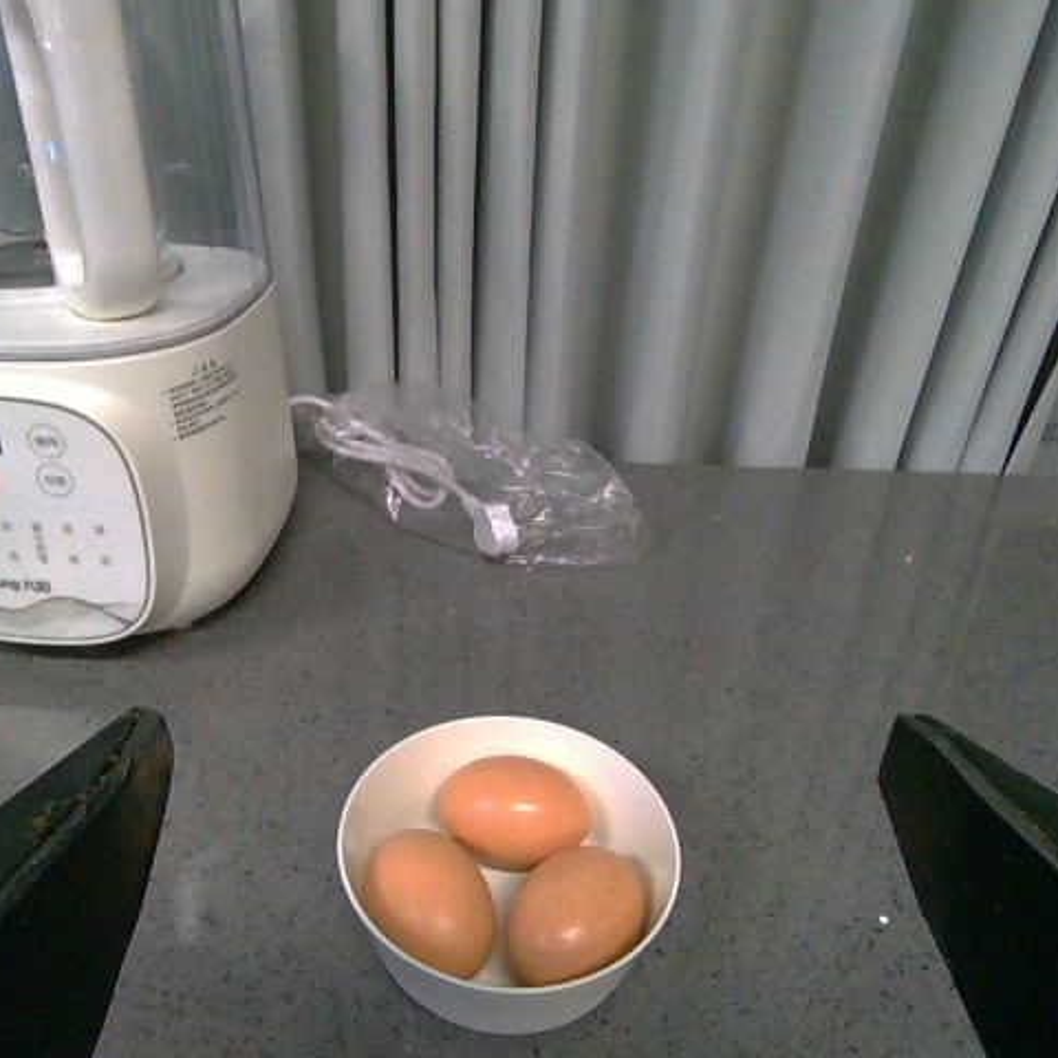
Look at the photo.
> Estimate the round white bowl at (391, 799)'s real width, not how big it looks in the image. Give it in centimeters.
11.6 cm or so.
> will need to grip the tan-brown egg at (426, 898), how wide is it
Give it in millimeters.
The tan-brown egg at (426, 898): about 38 mm.
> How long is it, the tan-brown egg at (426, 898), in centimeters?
It's about 5.3 cm long.
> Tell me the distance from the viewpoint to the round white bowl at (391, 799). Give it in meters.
Somewhere near 0.335 m.
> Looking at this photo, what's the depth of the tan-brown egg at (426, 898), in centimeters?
It's about 28.8 cm away.
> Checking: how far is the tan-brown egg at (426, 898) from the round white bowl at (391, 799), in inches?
Close to 2.1 in.
